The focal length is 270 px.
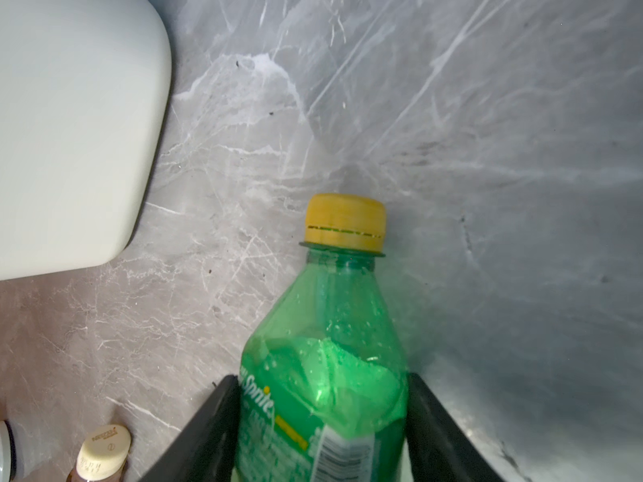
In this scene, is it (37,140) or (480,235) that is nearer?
(480,235)

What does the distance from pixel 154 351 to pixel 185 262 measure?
3.07 inches

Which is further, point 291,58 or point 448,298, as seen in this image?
point 291,58

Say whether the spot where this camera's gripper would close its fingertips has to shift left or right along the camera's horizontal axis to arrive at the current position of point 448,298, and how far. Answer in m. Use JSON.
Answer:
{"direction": "right", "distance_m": 0.051}

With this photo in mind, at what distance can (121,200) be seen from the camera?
0.189 metres

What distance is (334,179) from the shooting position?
130 millimetres

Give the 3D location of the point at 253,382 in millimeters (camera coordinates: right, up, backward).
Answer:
(-19, -36, -75)

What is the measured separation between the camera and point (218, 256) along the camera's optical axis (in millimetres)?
172

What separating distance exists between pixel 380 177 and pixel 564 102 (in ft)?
0.211

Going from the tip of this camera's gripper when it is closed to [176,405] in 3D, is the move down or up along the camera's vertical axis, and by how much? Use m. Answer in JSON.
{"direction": "down", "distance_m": 0.063}

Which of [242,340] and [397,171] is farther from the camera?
[242,340]

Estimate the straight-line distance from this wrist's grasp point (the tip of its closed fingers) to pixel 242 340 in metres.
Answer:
0.083

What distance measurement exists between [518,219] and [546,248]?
0.040 ft

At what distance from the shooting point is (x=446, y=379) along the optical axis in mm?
109

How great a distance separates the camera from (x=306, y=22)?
0.135m

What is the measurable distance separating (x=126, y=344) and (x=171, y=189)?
0.136m

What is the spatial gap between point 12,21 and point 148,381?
8.61 inches

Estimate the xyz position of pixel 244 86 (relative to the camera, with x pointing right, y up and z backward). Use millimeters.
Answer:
(-45, 85, -157)

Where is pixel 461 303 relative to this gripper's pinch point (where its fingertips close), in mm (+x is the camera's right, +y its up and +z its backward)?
(55, 25, -9)

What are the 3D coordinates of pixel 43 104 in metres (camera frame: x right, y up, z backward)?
(-0.140, 0.065, -0.135)

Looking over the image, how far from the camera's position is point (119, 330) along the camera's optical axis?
0.779 feet

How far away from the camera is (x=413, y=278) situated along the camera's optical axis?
11.3 cm

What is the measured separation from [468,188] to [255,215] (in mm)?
108

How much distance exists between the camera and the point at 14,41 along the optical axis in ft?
0.390

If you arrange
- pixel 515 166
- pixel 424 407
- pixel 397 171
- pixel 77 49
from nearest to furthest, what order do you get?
pixel 424 407
pixel 515 166
pixel 397 171
pixel 77 49

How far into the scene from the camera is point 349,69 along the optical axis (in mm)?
124

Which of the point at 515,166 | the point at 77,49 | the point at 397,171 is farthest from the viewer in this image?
the point at 77,49
